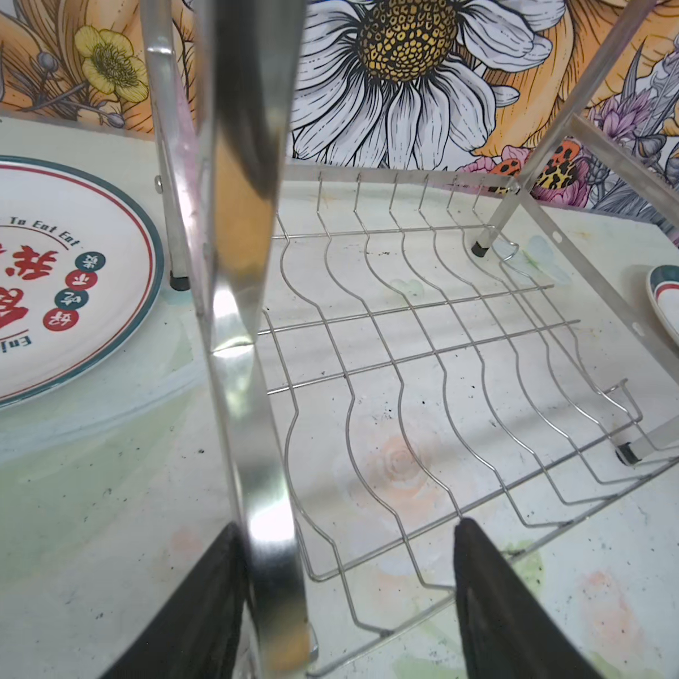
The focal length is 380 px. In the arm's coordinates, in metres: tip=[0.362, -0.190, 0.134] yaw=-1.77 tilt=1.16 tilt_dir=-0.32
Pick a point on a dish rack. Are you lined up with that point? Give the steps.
Dish rack: pixel (379, 317)
Where the gripper would land if it went straight down: (284, 599)
Gap right in the image ≈ 0.057 m
Gap up in the image ≈ 0.186 m
Image right, in the arm's axes = (cos(yaw), sin(yaw)) = (cos(-1.77), sin(-1.77)) = (-0.198, -0.980)
Image up, in the arm's axes = (-sin(yaw), cos(yaw)) = (0.980, -0.198)
Move = gap right · image right + gap up · image up = 0.057 · (-0.198, -0.980) + 0.186 · (0.980, -0.198) = (0.171, -0.093) m
New position = tip + move = (0.362, -0.190) + (0.171, -0.093) = (0.533, -0.283) m
Distance to move = √(0.171² + (-0.093)²) = 0.195 m
Lined up (within 0.02 m)? 0.195 ≥ 0.02, so no
